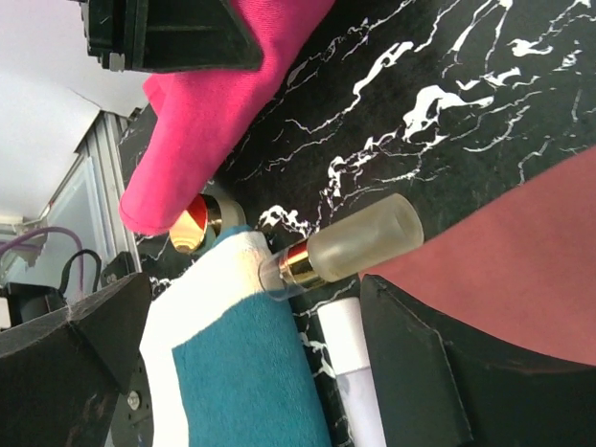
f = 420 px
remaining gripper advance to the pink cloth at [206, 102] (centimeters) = 15.5
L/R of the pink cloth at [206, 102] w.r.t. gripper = left
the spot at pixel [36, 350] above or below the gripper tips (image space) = below
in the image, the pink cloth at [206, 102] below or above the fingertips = above
